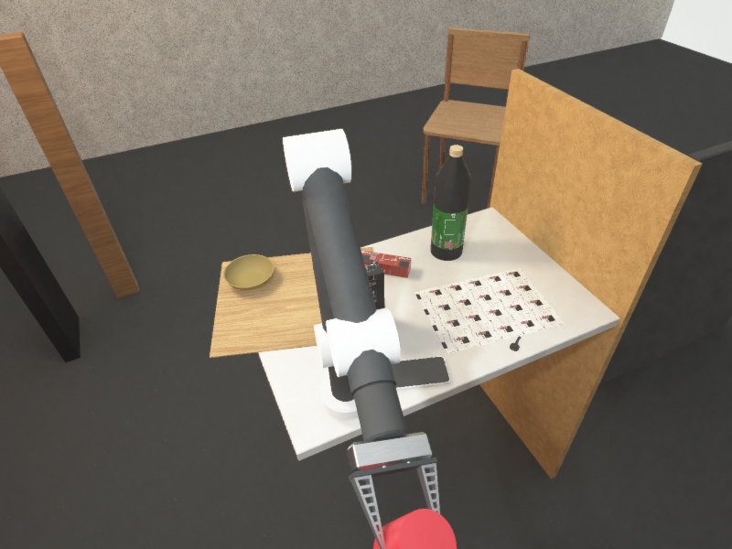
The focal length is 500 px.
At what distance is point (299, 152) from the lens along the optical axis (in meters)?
0.713

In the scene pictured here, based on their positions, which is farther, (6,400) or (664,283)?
(6,400)

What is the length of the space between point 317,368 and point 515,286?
54.3cm

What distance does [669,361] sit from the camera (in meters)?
2.051

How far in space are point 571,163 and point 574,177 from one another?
0.107 ft

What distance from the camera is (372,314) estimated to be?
697 millimetres

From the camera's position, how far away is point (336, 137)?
0.727 m

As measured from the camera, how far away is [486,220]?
149.1 cm

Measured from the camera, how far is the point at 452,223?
4.184 feet

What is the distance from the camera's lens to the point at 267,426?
1.885 meters

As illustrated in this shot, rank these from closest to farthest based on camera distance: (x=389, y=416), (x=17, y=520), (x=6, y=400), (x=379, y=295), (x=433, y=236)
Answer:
1. (x=389, y=416)
2. (x=379, y=295)
3. (x=433, y=236)
4. (x=17, y=520)
5. (x=6, y=400)

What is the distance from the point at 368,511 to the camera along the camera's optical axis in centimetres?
58.0

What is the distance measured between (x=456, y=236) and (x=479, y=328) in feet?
0.862

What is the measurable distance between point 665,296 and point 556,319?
79.1cm

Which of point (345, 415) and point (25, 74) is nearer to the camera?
point (345, 415)

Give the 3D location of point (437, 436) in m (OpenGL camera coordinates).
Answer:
(0.261, -0.591, -1.833)

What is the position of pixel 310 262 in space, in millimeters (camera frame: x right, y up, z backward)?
(-150, 34, -1367)
